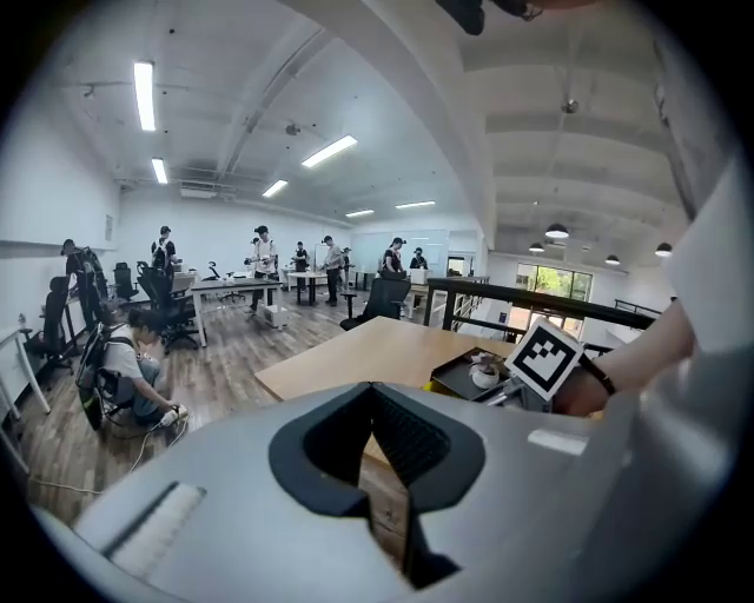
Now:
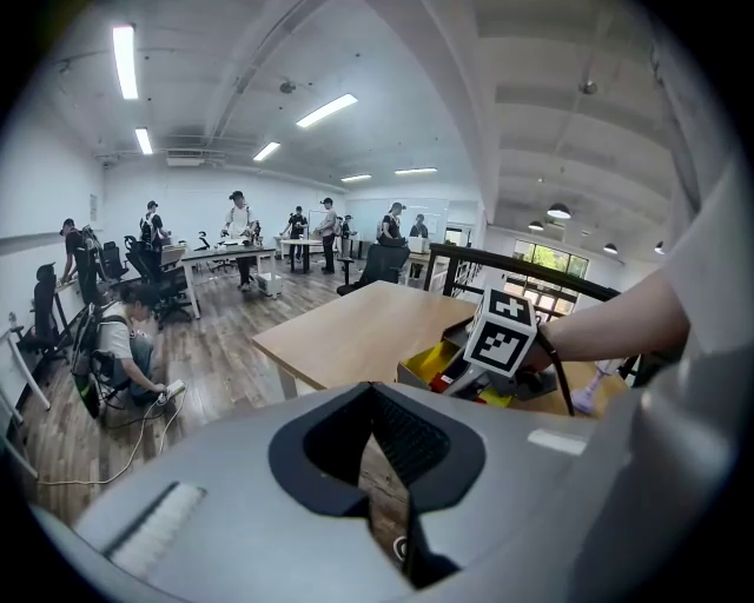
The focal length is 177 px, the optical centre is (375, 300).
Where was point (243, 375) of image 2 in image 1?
[246, 406]
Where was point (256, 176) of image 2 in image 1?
[265, 210]
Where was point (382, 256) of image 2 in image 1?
[384, 289]
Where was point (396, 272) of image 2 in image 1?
[398, 306]
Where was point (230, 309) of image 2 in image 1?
[236, 339]
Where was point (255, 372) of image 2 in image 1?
[257, 404]
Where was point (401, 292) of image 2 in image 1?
[401, 327]
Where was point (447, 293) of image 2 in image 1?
[446, 328]
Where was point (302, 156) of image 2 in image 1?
[308, 192]
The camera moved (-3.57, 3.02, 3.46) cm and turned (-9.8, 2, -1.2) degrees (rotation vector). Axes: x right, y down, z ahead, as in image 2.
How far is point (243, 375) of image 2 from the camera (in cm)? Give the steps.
Match in image 1: (246, 406)
Lens distortion: too large to triangulate
Depth ≈ 116.0 cm
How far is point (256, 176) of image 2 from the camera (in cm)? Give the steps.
Match in image 1: (265, 210)
Lens distortion: too large to triangulate
Depth ≈ 413.8 cm
